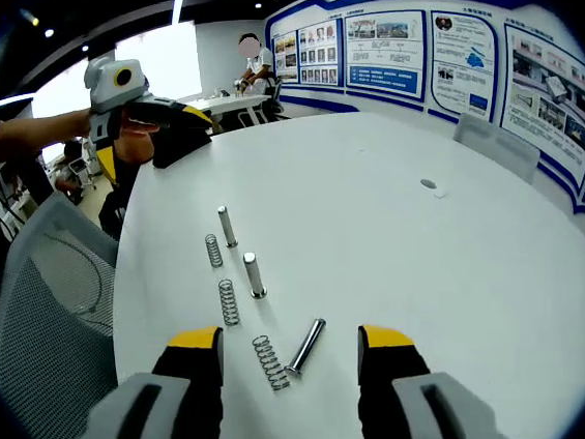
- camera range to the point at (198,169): 0.518 meters
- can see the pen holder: NO
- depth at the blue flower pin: not visible
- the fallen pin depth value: 0.164 meters
